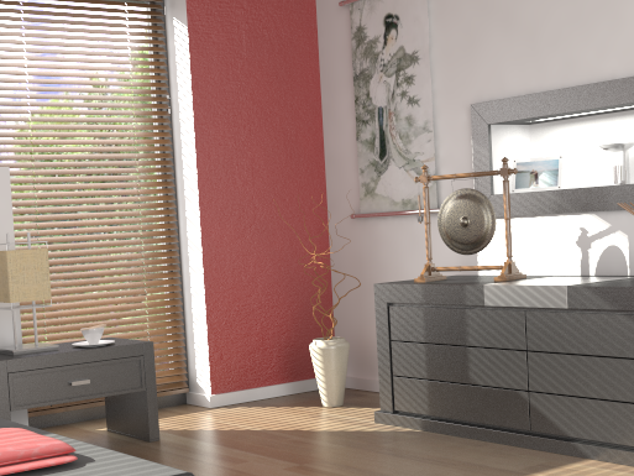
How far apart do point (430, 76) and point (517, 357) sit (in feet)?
5.32

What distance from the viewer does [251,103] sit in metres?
5.59

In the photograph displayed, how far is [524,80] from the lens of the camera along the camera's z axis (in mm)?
4748

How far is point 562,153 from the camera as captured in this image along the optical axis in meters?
4.92

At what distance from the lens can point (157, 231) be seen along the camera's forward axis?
5.45m

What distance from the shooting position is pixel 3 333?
4647 mm

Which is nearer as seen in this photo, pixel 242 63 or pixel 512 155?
pixel 512 155

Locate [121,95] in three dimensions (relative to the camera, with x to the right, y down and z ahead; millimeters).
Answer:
(-961, -697, 5406)

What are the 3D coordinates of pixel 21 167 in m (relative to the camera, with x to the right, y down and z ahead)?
(-1.35, -0.32, 5.00)

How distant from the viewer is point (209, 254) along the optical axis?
17.8 ft

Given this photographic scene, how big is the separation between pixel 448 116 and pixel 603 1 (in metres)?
0.96

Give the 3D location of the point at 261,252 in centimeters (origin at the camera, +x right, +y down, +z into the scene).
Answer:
(-29, 8, 560)

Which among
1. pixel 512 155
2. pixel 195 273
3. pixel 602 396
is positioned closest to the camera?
pixel 602 396

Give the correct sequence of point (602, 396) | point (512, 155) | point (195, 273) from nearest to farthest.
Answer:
1. point (602, 396)
2. point (512, 155)
3. point (195, 273)

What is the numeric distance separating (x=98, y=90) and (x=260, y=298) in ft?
4.29

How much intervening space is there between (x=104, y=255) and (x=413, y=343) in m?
1.67

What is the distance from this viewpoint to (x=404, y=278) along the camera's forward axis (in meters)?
5.41

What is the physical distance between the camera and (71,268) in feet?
16.9

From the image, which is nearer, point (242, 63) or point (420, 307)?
point (420, 307)

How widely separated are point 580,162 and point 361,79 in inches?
49.7

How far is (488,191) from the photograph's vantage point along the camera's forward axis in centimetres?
492

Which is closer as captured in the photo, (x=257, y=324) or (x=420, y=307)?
(x=420, y=307)

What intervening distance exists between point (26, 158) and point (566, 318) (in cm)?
257
